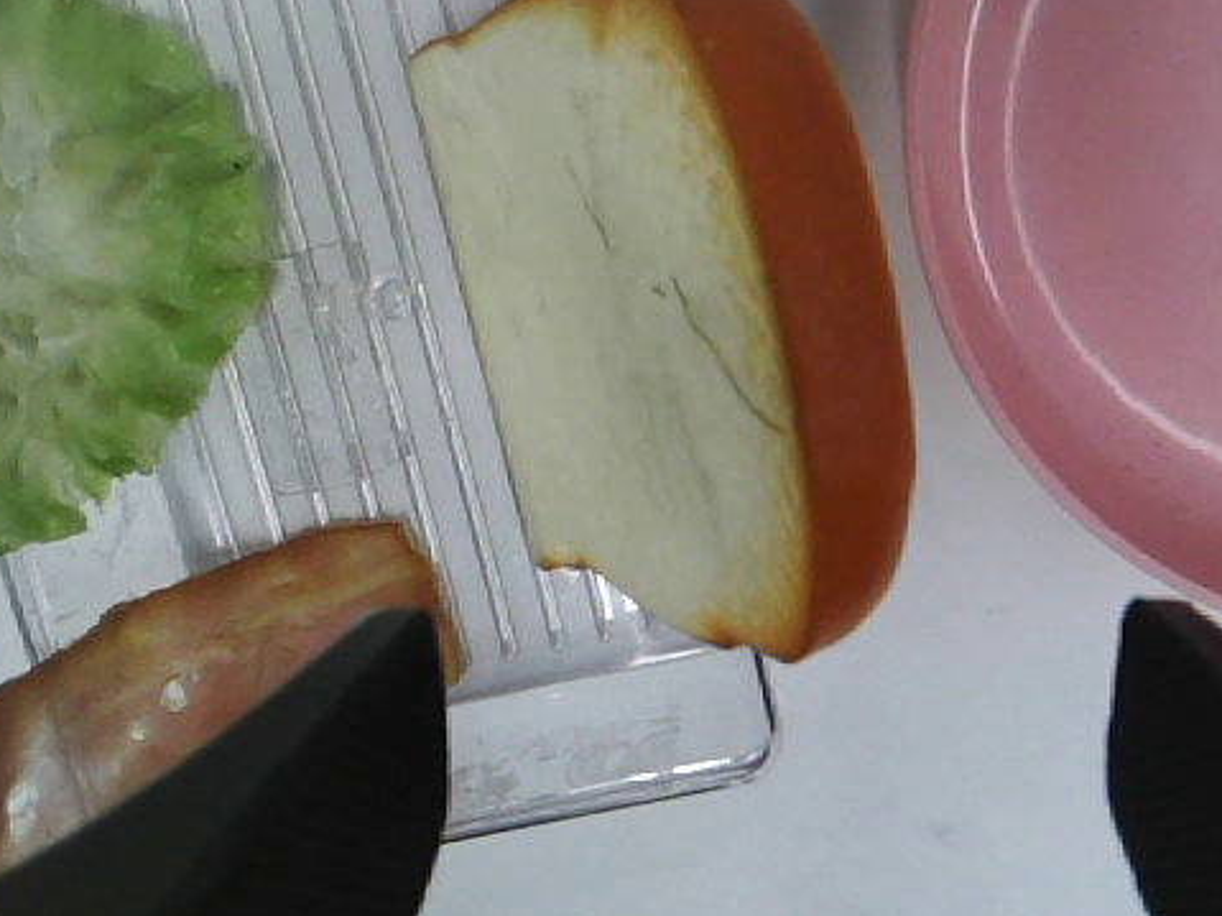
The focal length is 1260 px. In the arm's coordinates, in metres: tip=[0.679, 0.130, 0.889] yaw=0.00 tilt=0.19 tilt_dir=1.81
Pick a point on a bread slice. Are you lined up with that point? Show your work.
Bread slice: at (644, 149)
Spot straight below the gripper: (780, 553)
Offset right in the image ≈ -0.021 m
Offset up in the image ≈ 0.050 m
Image right, in the arm's axes = (cos(yaw), sin(yaw)) = (cos(0.00), sin(0.00)) = (1.000, 0.000)
Image up, in the arm's axes = (-sin(yaw), cos(yaw)) = (0.000, 1.000)
Move = offset right × image right + offset up × image up = -0.021 × (1.000, 0.000) + 0.050 × (0.000, 1.000) = (-0.021, 0.050) m
Target = tip + move = (0.679, 0.130) + (-0.021, 0.050) = (0.658, 0.180) m
Length of the move = √((-0.021)² + 0.050²) = 0.054 m
Lined up (within 0.02 m)? 0.054 ≥ 0.02, so no
